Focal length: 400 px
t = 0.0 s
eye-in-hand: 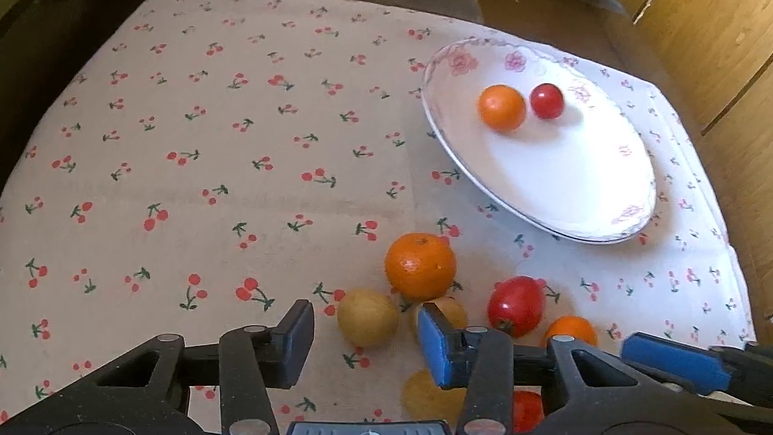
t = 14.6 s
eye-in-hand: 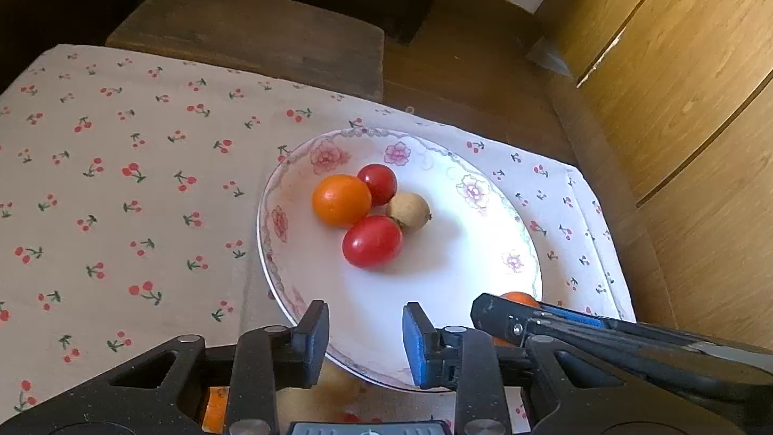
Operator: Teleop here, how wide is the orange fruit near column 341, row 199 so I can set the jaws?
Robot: 37 millimeters
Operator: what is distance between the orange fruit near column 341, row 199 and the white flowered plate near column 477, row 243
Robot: 109 millimeters
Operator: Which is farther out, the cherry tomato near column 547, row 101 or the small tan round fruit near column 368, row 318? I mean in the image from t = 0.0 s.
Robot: the cherry tomato
